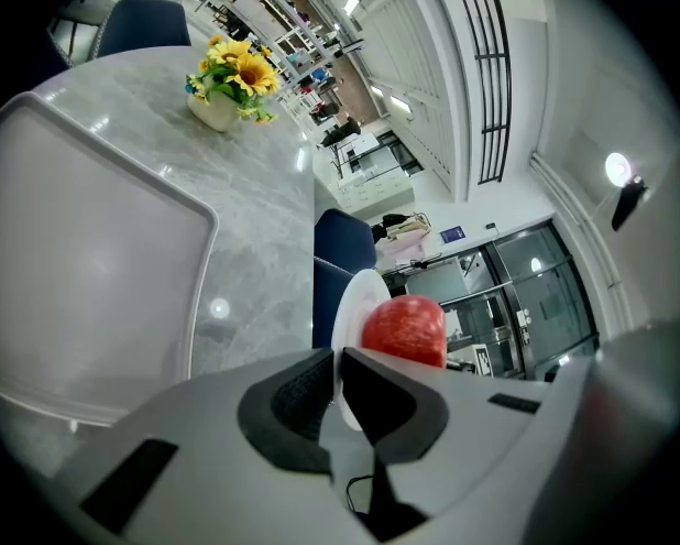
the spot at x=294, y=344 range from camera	1 ft
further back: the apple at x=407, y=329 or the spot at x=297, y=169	the spot at x=297, y=169
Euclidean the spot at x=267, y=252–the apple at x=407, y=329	1 ft
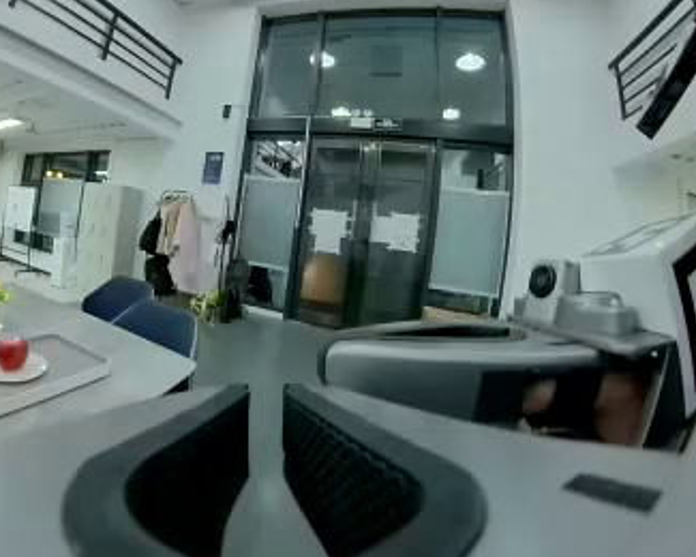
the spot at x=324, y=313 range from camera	14 ft
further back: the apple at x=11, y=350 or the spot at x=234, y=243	the spot at x=234, y=243
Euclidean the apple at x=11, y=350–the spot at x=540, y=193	13 ft
